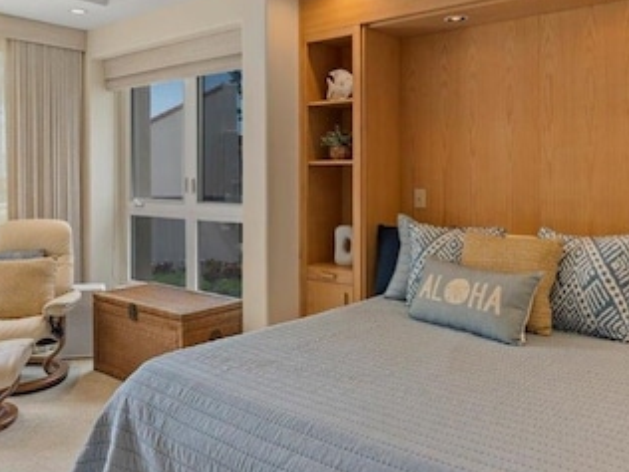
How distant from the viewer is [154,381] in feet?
6.56

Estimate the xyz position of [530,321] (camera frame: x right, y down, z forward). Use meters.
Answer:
(0.87, 0.34, 2.61)

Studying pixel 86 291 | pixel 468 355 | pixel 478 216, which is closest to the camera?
pixel 468 355

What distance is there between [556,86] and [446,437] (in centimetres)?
215

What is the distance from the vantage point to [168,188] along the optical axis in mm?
4450

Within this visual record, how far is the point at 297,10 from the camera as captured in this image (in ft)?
11.6

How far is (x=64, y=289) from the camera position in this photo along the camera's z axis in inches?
151

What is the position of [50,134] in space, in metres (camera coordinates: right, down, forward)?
(-1.97, -0.76, 4.25)

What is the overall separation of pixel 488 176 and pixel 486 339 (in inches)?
46.1

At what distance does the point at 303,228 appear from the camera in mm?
3664

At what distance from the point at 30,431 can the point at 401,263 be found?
6.75 feet

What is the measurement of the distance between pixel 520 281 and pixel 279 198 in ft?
4.86

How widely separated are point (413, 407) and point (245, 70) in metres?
2.27

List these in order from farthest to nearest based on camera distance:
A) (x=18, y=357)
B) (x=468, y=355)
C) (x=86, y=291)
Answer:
(x=86, y=291), (x=18, y=357), (x=468, y=355)

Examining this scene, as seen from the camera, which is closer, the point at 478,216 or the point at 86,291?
the point at 478,216

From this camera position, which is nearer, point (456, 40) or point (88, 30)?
point (456, 40)

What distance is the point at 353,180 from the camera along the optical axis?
3513 mm

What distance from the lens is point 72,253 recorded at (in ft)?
13.6

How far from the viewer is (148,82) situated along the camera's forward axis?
4.18 m

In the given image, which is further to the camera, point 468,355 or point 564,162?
point 564,162

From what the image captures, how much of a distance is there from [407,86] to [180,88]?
1653mm

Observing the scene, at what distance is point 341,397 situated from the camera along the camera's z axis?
6.08 ft

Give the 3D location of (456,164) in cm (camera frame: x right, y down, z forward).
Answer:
(79, -42, 347)
